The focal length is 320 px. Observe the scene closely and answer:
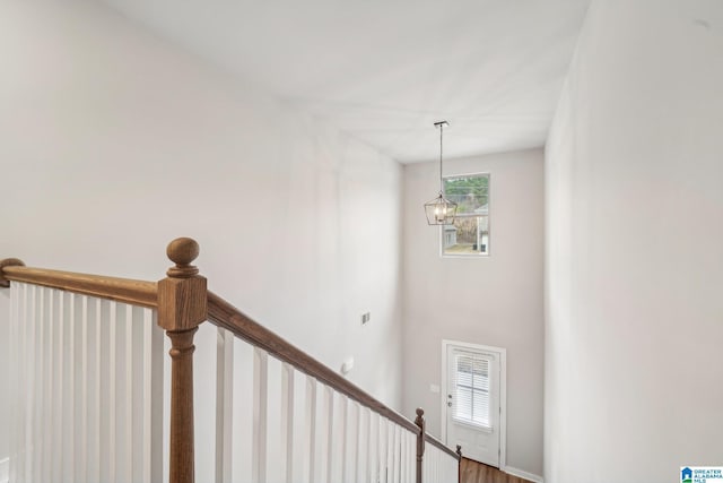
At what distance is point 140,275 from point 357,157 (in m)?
2.92

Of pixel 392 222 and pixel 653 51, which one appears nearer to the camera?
pixel 653 51

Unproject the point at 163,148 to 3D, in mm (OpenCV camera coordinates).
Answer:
(-1250, -584, 2035)

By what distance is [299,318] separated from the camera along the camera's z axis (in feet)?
10.5

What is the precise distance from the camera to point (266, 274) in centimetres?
278

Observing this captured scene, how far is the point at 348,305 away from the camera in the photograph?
4.01 metres

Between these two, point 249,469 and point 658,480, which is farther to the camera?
point 249,469

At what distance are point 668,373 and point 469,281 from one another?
4.33m

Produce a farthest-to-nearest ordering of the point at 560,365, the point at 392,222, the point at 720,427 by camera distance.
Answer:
1. the point at 392,222
2. the point at 560,365
3. the point at 720,427

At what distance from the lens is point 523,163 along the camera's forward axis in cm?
478

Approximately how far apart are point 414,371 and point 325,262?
3103mm

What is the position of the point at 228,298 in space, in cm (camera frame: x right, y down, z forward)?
(-100, 43, 243)

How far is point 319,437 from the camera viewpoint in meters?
3.10

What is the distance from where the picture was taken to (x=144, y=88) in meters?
1.93

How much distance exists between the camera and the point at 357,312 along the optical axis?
421 centimetres

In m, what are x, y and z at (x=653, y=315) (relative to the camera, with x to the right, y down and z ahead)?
(0.93, 0.23, 1.02)

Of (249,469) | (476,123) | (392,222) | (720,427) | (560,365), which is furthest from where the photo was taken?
(392,222)

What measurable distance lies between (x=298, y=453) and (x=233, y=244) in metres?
1.92

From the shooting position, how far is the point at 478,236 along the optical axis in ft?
17.0

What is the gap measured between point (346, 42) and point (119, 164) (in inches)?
61.7

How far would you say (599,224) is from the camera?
5.28 ft

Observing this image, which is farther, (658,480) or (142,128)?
(142,128)

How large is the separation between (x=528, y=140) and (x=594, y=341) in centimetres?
333
